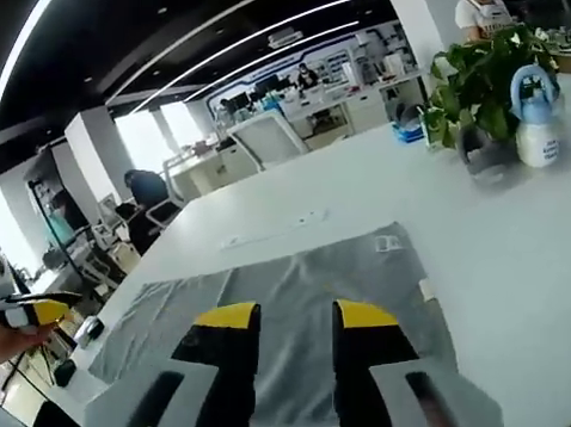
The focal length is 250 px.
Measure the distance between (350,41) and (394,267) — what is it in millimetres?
7249

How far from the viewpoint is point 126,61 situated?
295.0 centimetres

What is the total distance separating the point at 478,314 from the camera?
219mm

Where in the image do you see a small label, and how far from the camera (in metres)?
(386, 243), 0.411 metres

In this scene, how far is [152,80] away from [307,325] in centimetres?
604.4

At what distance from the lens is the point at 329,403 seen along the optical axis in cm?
21.9

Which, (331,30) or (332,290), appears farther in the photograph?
(331,30)

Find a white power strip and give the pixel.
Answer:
(275,228)

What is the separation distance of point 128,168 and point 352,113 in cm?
414.1

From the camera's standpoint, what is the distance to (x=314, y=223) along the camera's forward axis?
22.87 inches

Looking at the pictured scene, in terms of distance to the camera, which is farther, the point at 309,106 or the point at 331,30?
the point at 331,30

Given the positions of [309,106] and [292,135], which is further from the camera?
[309,106]

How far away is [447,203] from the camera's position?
0.414 meters

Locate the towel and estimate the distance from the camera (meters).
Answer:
[299,270], 0.455 meters

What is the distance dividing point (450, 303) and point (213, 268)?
51.2cm

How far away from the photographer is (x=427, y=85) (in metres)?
3.058

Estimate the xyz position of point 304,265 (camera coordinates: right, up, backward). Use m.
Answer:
(0.034, -0.097, -0.462)

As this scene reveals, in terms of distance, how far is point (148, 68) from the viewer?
3.945 m

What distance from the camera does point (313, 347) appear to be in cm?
29.8

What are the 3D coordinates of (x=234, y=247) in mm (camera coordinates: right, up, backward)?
(-131, -90, -645)
